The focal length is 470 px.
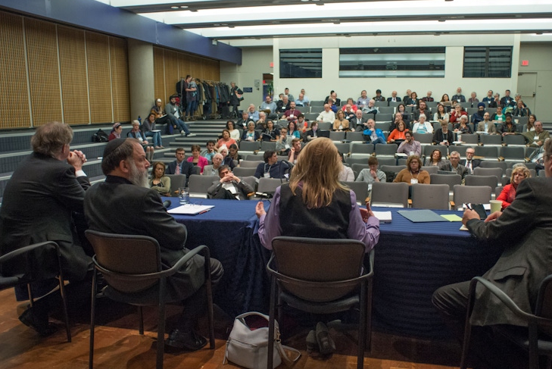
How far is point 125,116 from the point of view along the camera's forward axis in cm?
1305

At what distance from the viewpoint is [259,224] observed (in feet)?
9.91

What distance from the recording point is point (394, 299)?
114 inches

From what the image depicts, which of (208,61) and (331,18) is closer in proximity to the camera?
(331,18)

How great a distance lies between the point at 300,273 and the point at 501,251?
1203 mm

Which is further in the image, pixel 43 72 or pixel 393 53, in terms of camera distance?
pixel 393 53

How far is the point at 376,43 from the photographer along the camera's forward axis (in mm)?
16283

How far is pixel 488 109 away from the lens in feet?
45.4

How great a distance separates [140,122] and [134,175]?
10597mm

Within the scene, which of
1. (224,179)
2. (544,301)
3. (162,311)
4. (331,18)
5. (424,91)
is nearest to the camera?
(544,301)

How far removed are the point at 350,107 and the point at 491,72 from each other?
17.8 ft

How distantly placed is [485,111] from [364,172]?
8.67 m

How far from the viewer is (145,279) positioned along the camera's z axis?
2.48 meters

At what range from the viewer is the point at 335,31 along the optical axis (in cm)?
1454

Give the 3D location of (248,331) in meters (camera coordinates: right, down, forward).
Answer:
(-0.16, 0.86, 2.74)

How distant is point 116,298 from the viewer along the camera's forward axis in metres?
2.65

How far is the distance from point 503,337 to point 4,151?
8.53 metres

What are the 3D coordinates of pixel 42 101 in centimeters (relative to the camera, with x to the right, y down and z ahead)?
(-487, -171, 1023)

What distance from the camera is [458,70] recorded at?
15.8 m

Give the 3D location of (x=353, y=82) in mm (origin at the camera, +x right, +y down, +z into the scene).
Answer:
(2772, -3609, 16628)

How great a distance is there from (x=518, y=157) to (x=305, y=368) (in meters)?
8.28

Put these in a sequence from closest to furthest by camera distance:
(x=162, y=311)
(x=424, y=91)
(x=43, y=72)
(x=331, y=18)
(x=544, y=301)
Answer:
(x=544, y=301) < (x=162, y=311) < (x=43, y=72) < (x=331, y=18) < (x=424, y=91)

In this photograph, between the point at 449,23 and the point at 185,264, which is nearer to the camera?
the point at 185,264
